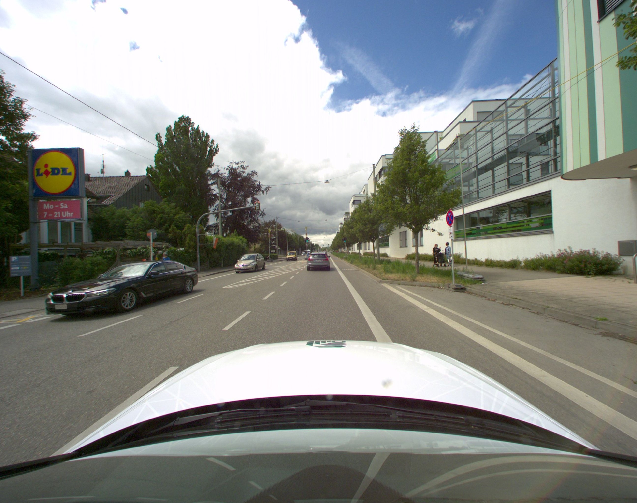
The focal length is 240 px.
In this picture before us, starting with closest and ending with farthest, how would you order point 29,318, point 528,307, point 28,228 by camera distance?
point 528,307 < point 29,318 < point 28,228

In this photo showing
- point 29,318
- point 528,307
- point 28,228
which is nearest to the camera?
point 528,307

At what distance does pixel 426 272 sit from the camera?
1124 centimetres

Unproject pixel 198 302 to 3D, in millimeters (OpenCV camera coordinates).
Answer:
(-4031, 1694, 7746)

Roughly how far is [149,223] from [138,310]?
1733cm

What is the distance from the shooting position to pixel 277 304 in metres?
6.96

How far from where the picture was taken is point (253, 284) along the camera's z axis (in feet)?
38.3

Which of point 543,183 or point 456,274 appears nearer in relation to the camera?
point 456,274

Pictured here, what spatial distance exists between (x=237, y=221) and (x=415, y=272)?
1718 inches

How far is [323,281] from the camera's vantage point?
11782mm

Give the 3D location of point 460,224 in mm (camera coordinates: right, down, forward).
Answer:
(12174, -2230, 21104)

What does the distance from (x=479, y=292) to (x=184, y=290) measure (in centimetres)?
1131

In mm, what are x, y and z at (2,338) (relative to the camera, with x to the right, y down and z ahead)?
(-6820, 1848, 5076)

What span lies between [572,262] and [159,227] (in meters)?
28.6

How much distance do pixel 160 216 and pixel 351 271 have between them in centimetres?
1743

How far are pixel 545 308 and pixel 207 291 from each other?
10.9 m

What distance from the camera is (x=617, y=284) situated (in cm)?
702

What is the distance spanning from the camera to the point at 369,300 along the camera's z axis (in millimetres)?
7275

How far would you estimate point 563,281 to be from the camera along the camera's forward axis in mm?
8136

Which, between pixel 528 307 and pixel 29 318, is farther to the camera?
pixel 29 318

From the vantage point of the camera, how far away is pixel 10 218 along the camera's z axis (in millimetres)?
12404

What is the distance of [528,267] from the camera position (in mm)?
11695

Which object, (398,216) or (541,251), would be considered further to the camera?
(541,251)
